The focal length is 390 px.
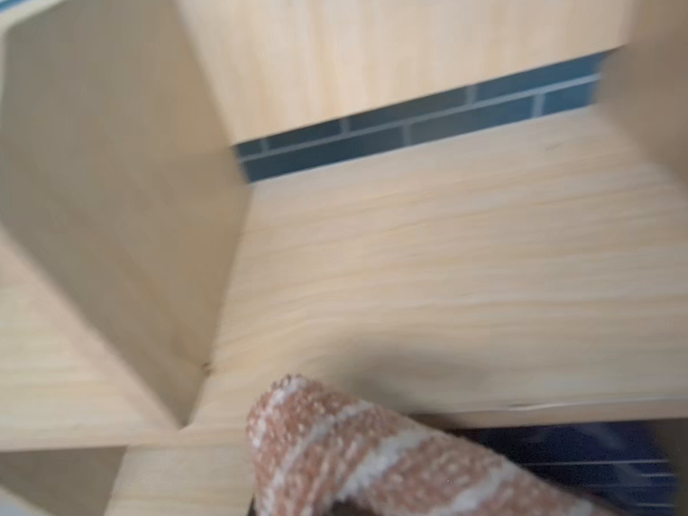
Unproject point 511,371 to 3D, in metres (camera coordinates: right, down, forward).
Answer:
(0.049, 0.032, 0.126)

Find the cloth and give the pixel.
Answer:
(405,481)

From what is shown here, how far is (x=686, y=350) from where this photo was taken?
0.126 m

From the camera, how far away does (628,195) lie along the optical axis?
17.4cm

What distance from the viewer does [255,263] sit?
18.1cm

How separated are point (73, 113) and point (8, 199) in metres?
0.035

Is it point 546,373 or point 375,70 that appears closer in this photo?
point 546,373

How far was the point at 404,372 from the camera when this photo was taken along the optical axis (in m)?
0.129

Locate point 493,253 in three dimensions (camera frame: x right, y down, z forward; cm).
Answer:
(5.6, -0.1, 16.3)

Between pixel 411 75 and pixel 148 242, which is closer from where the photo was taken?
pixel 148 242

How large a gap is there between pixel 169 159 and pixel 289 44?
8.0cm

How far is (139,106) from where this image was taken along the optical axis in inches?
4.96

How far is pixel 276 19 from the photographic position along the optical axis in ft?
0.565

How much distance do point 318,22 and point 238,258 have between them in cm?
10.7

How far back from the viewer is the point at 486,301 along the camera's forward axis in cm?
14.7

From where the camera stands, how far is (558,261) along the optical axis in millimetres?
156

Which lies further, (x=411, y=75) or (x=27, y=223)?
(x=411, y=75)
